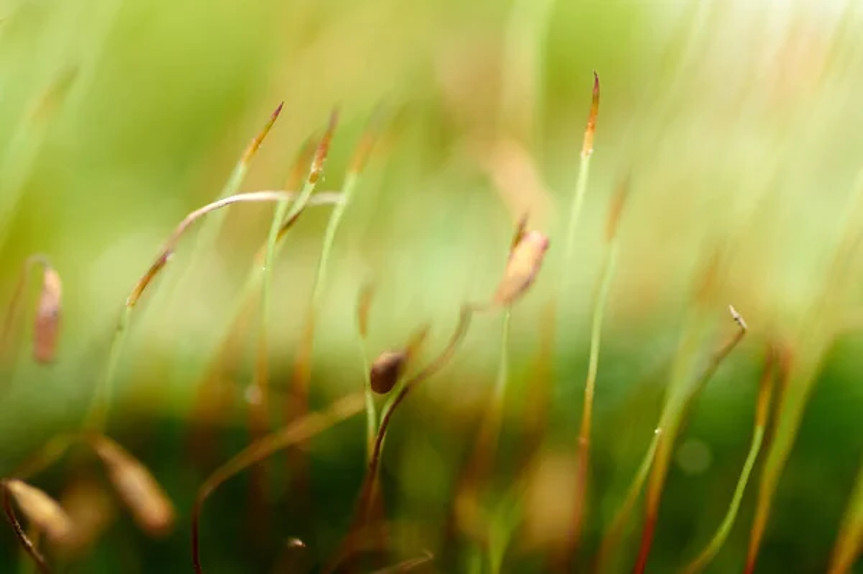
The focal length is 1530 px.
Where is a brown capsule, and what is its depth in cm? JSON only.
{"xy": [135, 488], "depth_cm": 3.8}
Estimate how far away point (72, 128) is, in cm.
4.9
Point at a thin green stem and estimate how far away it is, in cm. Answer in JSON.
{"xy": [590, 389], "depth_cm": 3.7}
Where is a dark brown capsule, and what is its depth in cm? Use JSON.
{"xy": [48, 317], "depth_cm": 3.7}
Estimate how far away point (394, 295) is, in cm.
4.2
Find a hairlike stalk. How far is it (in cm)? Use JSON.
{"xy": [266, 281], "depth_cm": 3.8}
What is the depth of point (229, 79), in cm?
5.2
